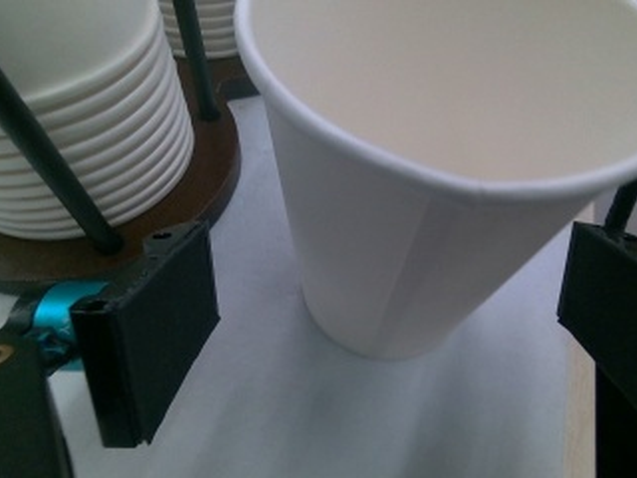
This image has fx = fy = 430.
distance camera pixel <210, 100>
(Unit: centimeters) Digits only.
16.0
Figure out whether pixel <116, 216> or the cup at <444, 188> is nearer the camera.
cup at <444, 188>
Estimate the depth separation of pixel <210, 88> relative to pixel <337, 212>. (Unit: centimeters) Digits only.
9.3
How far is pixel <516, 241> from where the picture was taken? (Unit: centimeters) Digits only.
6.1
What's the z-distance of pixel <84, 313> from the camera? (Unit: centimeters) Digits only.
6.5
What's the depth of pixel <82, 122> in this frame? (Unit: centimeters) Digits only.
10.9
